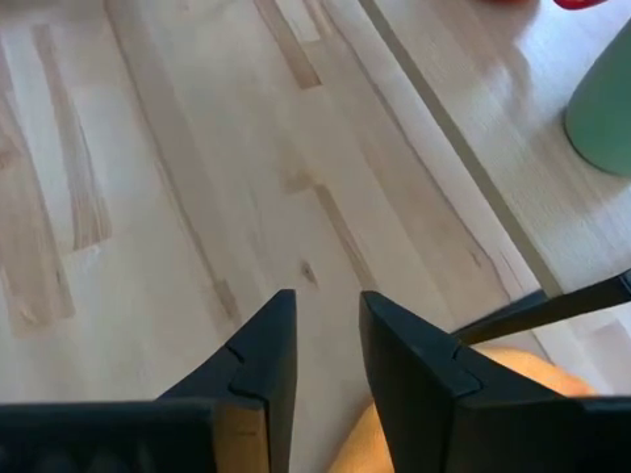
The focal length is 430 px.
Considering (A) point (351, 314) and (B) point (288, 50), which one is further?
(B) point (288, 50)

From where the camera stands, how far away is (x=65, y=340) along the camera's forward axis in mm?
299

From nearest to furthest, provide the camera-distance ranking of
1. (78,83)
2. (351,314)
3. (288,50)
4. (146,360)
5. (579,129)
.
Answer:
(579,129)
(146,360)
(351,314)
(78,83)
(288,50)

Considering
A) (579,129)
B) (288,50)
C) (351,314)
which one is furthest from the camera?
(288,50)

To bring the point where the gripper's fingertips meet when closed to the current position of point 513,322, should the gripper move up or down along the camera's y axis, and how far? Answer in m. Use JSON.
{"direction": "down", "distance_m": 0.030}

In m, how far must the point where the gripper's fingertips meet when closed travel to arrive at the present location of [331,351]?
0.224

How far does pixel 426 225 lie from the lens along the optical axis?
1.222 feet

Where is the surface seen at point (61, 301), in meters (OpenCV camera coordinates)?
(-0.189, 0.048, 0.308)

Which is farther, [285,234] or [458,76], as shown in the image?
[285,234]

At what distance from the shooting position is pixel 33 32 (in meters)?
0.389

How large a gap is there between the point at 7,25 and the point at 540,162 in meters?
0.466

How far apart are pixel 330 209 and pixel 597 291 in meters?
0.216

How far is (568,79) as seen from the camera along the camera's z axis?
253 millimetres

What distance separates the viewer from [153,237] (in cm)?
33.5

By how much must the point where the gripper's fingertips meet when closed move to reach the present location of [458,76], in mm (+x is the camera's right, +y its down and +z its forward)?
(73, -108, 133)

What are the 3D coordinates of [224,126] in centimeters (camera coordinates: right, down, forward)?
(-8.2, -9.8, 38.1)

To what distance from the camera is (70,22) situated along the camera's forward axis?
0.398 metres

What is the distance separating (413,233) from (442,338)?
0.965ft

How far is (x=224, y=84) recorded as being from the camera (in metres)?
0.396

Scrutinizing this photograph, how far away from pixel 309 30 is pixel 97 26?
206mm

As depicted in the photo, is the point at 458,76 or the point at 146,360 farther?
the point at 146,360

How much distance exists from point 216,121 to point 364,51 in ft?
0.557

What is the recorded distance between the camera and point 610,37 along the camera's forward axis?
27.0cm

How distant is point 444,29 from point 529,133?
3.13 inches

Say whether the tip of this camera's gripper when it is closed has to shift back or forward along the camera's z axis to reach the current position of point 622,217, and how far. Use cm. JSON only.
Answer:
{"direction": "forward", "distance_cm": 11.3}

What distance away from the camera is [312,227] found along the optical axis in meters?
0.357

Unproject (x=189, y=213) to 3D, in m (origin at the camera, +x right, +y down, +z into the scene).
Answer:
(-0.103, -0.019, 0.347)
